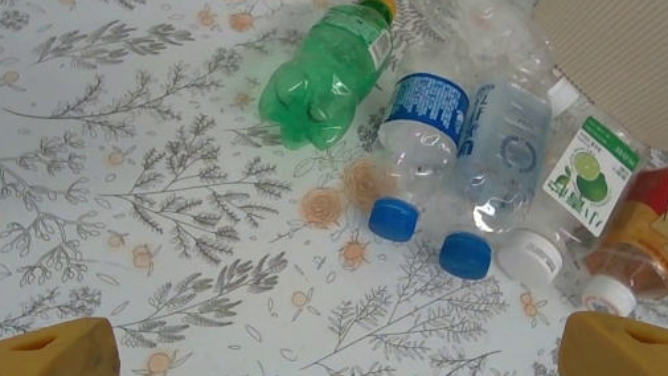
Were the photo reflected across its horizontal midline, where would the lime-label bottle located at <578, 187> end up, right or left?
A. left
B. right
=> B
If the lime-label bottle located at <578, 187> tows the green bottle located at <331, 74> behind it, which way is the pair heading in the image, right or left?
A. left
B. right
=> B
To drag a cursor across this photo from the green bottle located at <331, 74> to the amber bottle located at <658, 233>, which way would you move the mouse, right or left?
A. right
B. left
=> A
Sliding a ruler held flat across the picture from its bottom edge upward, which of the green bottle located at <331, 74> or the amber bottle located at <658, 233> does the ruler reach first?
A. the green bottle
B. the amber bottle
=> B
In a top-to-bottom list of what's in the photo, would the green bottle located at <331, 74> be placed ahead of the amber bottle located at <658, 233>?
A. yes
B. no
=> A
